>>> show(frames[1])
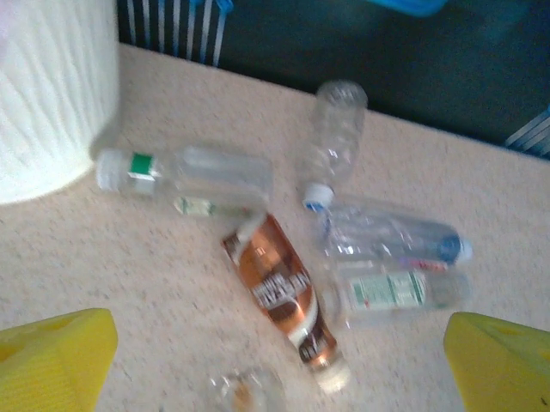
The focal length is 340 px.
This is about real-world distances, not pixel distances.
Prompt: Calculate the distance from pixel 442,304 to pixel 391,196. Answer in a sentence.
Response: The real-world distance between pixel 442,304 and pixel 391,196 is approximately 150 millimeters.

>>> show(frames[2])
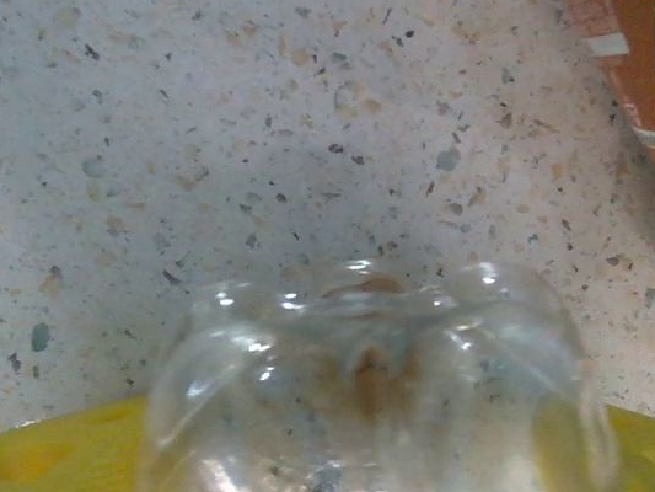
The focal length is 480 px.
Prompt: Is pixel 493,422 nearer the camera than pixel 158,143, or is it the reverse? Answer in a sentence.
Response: Comparing pixel 493,422 with pixel 158,143, the nearer to the camera is pixel 493,422.

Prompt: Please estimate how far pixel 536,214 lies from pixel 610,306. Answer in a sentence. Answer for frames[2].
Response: A straight line from pixel 536,214 to pixel 610,306 would be 27 millimeters long.

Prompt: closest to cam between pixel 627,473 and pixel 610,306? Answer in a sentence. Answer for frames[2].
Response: Between pixel 627,473 and pixel 610,306, the lens is nearest to pixel 627,473.

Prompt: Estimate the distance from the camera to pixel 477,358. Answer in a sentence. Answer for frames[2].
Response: Along the camera's viewing axis, pixel 477,358 is 75 millimeters out.

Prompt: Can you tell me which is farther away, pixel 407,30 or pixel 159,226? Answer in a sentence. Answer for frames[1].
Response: Of pixel 407,30 and pixel 159,226, the one with the larger depth is pixel 407,30.

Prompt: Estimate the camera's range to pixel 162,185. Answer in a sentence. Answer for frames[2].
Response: From the lens, pixel 162,185 is about 90 millimeters away.

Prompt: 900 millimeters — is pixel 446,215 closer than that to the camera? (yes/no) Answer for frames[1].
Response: Yes

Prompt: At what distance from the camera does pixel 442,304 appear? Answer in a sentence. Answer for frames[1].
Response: The camera is separated from pixel 442,304 by 347 millimeters.

